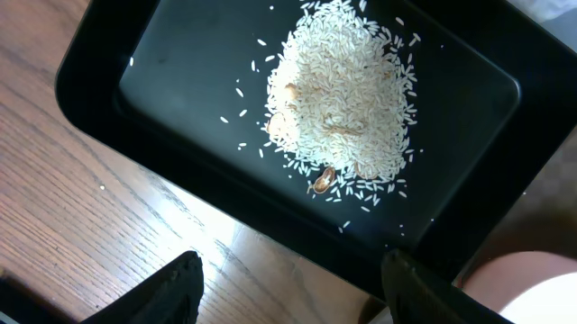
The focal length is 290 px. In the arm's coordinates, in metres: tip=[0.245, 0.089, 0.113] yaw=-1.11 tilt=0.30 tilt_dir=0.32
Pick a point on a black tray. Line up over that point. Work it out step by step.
Black tray: pixel (180, 81)
Where the gripper would land: (282, 182)
Gap right in the picture ~ -0.070 m
Gap up in the picture ~ 0.070 m
Picture right, in the arm's axes = (cos(yaw), sin(yaw)) = (cos(-1.11), sin(-1.11)) = (0.445, -0.896)
Picture up, in the arm's axes = (-sin(yaw), cos(yaw)) = (0.896, 0.445)
Move = gap right * picture right + gap up * picture up = -0.070 * (0.445, -0.896) + 0.070 * (0.896, 0.445) = (0.032, 0.094) m
Target = tip + move = (0.245, 0.089) + (0.032, 0.094) = (0.277, 0.183) m
Length of the move = sqrt(0.032**2 + 0.094**2) = 0.099 m
Lined up to begin with (within 0.02 m)? 0.099 >= 0.02, so no
